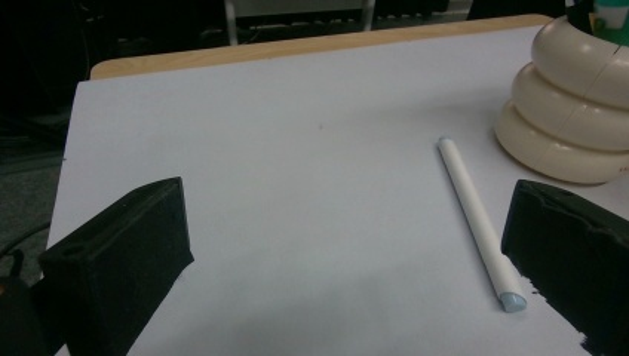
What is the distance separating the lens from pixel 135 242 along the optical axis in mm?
67

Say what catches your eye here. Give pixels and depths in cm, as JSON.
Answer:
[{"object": "pen", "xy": [478, 223], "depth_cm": 20.4}]

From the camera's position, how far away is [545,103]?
0.743 ft

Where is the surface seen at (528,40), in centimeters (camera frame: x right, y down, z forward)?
(31.8, -20.5, 47.4)

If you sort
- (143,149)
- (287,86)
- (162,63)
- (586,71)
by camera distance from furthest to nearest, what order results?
1. (162,63)
2. (287,86)
3. (143,149)
4. (586,71)

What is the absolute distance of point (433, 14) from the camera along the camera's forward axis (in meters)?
2.412

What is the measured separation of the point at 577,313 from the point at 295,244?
0.478 ft

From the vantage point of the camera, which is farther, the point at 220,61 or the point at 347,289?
the point at 220,61

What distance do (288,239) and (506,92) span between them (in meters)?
0.302

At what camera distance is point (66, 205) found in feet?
0.688

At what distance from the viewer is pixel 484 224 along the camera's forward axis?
0.659 ft

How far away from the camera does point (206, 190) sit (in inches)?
8.86

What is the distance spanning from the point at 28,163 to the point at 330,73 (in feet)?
4.128

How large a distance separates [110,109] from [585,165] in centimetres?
38.6

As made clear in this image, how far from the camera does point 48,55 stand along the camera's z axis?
1.090 meters

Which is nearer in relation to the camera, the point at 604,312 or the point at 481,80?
the point at 604,312

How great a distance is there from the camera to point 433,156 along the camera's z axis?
263mm

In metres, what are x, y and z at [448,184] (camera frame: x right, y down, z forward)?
(0.100, 0.004, 0.240)
